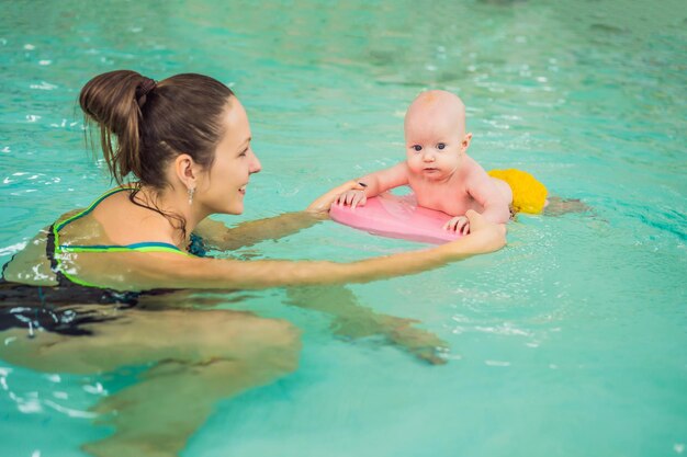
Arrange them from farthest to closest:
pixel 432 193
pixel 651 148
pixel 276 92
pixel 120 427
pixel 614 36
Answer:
pixel 614 36 > pixel 276 92 > pixel 651 148 > pixel 432 193 > pixel 120 427

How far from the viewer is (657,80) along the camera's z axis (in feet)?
27.0

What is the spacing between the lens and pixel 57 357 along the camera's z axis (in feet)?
7.84

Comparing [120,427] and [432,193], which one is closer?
[120,427]

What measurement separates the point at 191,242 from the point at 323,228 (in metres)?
0.83

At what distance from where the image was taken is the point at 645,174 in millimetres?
5113

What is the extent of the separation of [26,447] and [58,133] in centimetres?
382

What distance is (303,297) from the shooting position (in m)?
2.91

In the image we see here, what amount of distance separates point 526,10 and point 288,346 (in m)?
11.8

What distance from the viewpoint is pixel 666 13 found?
12672mm

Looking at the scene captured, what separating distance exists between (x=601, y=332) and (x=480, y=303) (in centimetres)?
47

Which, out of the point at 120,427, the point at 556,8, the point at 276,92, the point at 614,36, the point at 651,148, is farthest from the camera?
the point at 556,8

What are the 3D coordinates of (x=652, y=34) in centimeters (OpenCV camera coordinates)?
(450, -283, 1098)

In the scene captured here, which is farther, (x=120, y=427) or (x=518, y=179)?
(x=518, y=179)

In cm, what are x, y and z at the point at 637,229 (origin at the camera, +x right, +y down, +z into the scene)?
(156, 1, 401)

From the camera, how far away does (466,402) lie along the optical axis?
94.8 inches

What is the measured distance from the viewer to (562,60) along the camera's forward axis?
30.6ft

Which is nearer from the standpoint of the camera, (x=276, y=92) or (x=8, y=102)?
(x=8, y=102)

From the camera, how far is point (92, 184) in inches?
174

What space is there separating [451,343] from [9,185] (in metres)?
2.82

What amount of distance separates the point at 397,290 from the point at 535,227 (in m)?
1.16

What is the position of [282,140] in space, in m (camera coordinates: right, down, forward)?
(-0.46, -0.66, 5.66)

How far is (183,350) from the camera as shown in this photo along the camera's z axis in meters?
2.44
